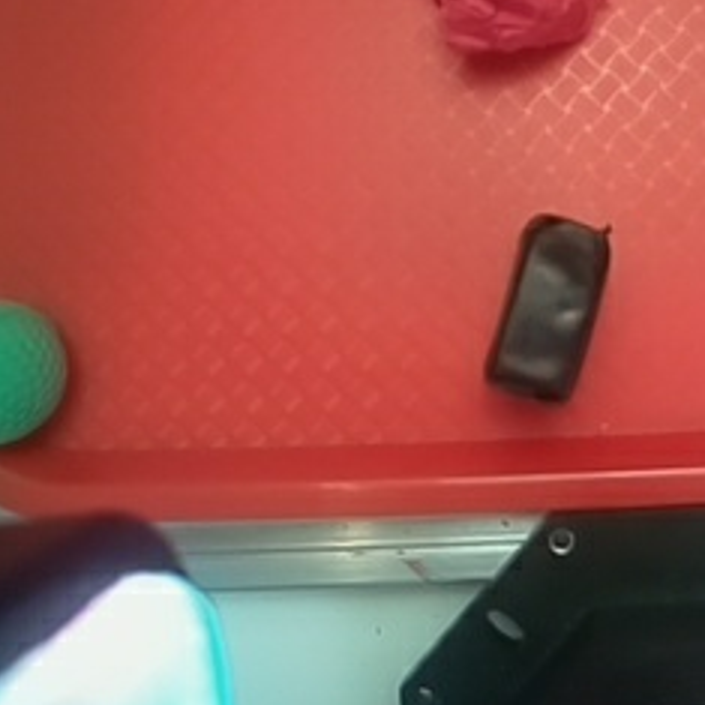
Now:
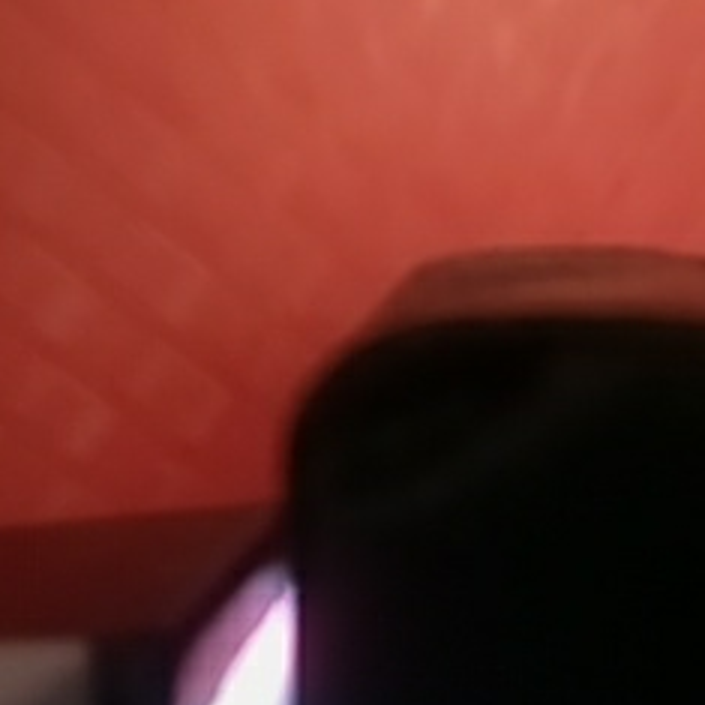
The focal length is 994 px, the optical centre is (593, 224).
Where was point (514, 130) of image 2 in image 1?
[554, 179]
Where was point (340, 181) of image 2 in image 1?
[493, 190]
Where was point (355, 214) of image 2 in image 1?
[496, 202]
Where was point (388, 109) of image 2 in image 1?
[511, 168]
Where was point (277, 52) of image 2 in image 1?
[476, 145]
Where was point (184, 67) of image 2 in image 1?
[445, 147]
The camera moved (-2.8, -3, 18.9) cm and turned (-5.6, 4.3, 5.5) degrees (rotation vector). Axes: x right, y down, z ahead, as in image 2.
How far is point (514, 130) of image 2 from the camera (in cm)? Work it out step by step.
Same point in image 1: (554, 179)
Lens distortion: small
With the camera's turn undone = (554, 179) rotated by (5.6, -4.3, -5.5) degrees = (469, 88)
Shift in x = 469 - 514 = -45 px
Pixels from centre = 469 - 593 = -124 px
Depth = (focal length × move right - pixels from centre × move ahead) / shift = (994 × (-2.8) - (-124) × 18.9) / (-45) = (-2783.2 - (-2343.6)) / (-45) = -439.6 / (-45) = 9.8 cm
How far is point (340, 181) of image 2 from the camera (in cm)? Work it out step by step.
Same point in image 1: (493, 190)
Lens distortion: small
With the camera's turn undone = (493, 190) rotated by (5.6, -4.3, -5.5) degrees = (408, 105)
Shift in y = 105 - 181 = -76 px
Pixels from centre = 105 - 224 = -119 px
Depth = (focal length × move down - pixels from centre × move ahead) / shift = (994 × (-3) - (-119) × 18.9) / (-76) = (-2982 - (-2249.1)) / (-76) = -732.9 / (-76) = 9.6 cm
